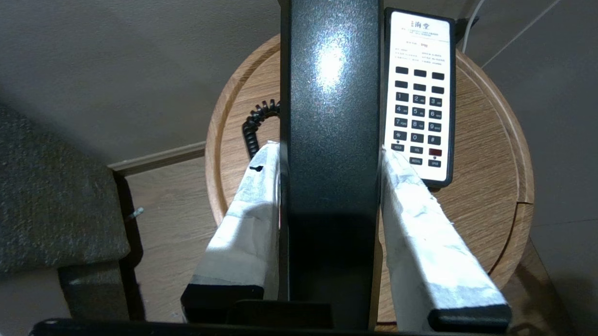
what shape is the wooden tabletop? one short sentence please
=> the wooden tabletop is round.
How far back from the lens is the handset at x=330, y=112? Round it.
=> That's 0.09 meters.
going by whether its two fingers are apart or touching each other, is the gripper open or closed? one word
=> open
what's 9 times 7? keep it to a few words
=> it's 63
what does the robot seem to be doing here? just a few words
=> handling a phone handset
